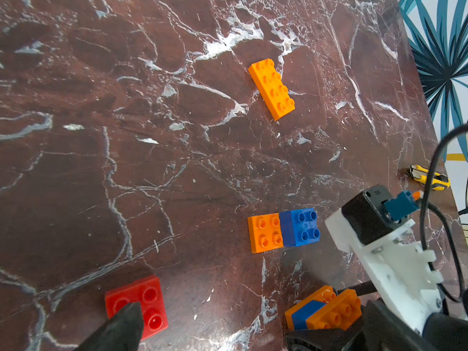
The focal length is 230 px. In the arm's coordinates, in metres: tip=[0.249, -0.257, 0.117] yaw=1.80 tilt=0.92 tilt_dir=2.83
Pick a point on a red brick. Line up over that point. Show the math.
Red brick: pixel (151, 307)
Spot straight below the gripper: (176, 285)
Error right in the image ≈ -0.021 m
Error up in the image ≈ -0.010 m
Image right, in the arm's axes = (cos(yaw), sin(yaw)) = (cos(1.80), sin(1.80)) = (-0.227, 0.974)
Image up, in the arm's axes = (-sin(yaw), cos(yaw)) = (-0.974, -0.227)
Move = error right × image right + error up × image up = -0.021 × (-0.227, 0.974) + (-0.010) × (-0.974, -0.227) = (0.015, -0.018) m
Goal = tip + move = (0.249, -0.257) + (0.015, -0.018) = (0.264, -0.275) m
Length of the move = √(0.015² + (-0.018)²) = 0.023 m
Lined up before moving (within 0.02 m)? 0.023 ≥ 0.02, so no
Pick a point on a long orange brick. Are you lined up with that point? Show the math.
Long orange brick: pixel (272, 89)
Spot straight below the gripper: (176, 285)
Error right in the image ≈ 0.088 m
Error up in the image ≈ 0.192 m
Image right, in the arm's axes = (cos(yaw), sin(yaw)) = (cos(1.80), sin(1.80)) = (-0.227, 0.974)
Image up, in the arm's axes = (-sin(yaw), cos(yaw)) = (-0.974, -0.227)
Move = error right × image right + error up × image up = 0.088 × (-0.227, 0.974) + 0.192 × (-0.974, -0.227) = (-0.207, 0.042) m
Goal = tip + move = (0.249, -0.257) + (-0.207, 0.042) = (0.042, -0.215) m
Length of the move = √((-0.207)² + 0.042²) = 0.211 m
Lined up (within 0.02 m)? 0.211 ≥ 0.02, so no
